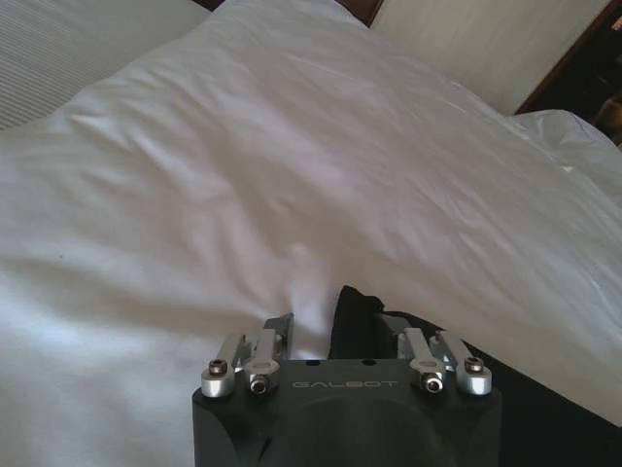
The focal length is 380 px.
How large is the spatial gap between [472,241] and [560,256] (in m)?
0.196

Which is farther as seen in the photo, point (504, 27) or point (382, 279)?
point (504, 27)

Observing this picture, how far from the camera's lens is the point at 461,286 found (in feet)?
1.129

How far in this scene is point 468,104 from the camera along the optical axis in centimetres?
106.7

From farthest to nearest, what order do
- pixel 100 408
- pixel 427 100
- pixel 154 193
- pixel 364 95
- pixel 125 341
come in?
pixel 427 100, pixel 364 95, pixel 154 193, pixel 125 341, pixel 100 408

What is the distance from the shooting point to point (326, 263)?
270 mm

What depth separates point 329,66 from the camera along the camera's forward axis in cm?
65.3

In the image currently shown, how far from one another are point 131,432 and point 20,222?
0.113 metres

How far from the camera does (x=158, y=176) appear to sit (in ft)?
0.824

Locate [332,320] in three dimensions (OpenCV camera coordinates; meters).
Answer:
(0.012, 0.050, 0.234)

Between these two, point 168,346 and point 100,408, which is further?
point 168,346

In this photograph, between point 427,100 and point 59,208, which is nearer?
point 59,208

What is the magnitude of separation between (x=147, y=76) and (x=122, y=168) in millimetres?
149

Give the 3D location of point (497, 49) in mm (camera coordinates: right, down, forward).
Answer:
(1473, -1519, 3053)

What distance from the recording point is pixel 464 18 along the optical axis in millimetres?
2935

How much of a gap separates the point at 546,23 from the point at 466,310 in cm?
354.7

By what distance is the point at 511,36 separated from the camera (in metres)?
2.997

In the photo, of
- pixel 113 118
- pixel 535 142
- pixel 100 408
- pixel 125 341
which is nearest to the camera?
pixel 100 408

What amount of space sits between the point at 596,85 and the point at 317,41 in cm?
324.0

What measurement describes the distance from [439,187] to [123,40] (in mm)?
706

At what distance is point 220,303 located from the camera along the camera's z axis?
0.204m

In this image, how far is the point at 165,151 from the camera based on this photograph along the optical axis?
273 mm

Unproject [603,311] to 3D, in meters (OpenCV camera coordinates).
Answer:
(0.362, 0.091, 0.476)
